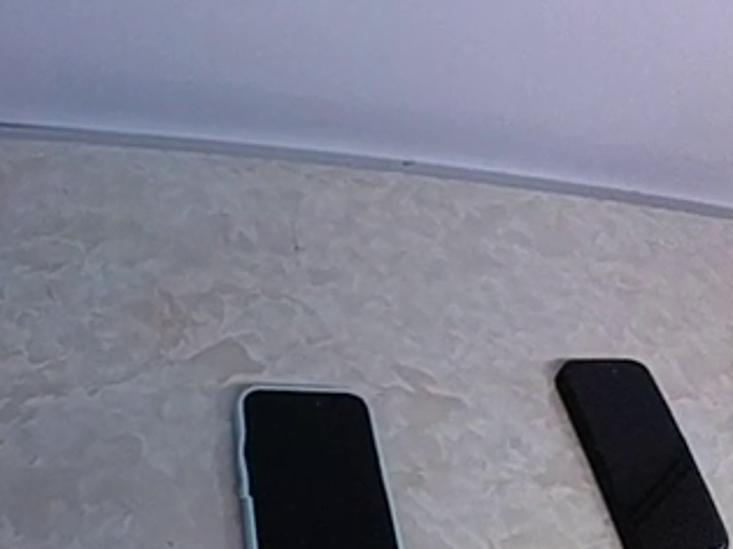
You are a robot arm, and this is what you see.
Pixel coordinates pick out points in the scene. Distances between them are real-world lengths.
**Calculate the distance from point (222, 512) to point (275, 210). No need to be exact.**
238 mm

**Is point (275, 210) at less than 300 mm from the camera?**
No

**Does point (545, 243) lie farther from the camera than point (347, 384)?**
Yes

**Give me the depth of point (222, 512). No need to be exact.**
385 mm

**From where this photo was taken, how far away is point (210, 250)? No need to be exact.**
515 mm

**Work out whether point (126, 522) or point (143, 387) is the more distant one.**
Point (143, 387)

